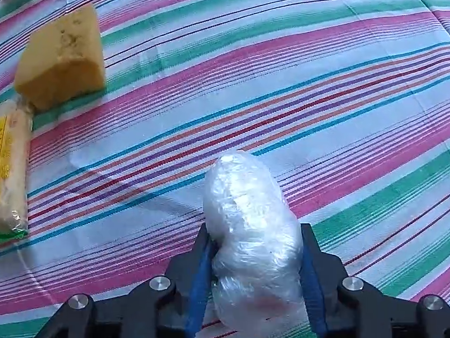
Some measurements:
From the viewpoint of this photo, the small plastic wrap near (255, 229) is 97 millimetres away.
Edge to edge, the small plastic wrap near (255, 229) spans 32 millimetres.
